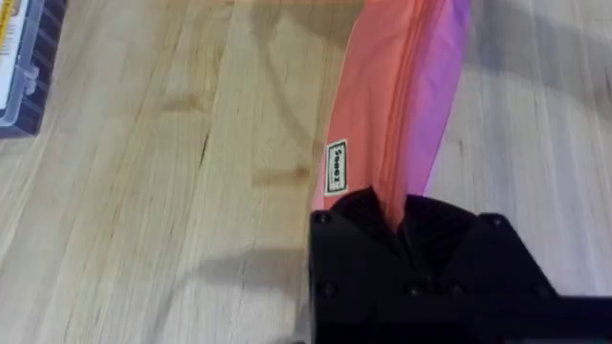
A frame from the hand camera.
When the spot at (45,136) and the spot at (568,250) are compared by distance to the camera, the closer is the spot at (568,250).
As far as I can tell, the spot at (69,130) is thirty-one centimetres from the camera.
The nearer to the camera, of the spot at (483,25) and the spot at (565,194), is the spot at (565,194).
Seen from the camera, the spot at (460,93) lies at a depth of thirty centimetres.
Straight-line distance, the spot at (483,25) to the spot at (568,250): twenty-one centimetres.
The actual distance between the spot at (45,136) and the spot at (460,93) is close to thirty-six centimetres.
From the viewpoint of this photo, the spot at (467,55) is thirty-one centimetres away.
